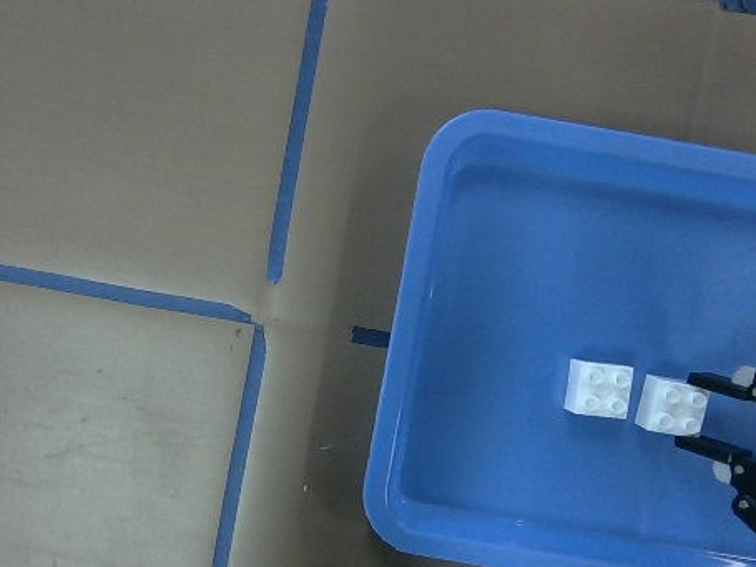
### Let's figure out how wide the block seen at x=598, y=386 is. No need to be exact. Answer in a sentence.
My estimate is 37 millimetres.

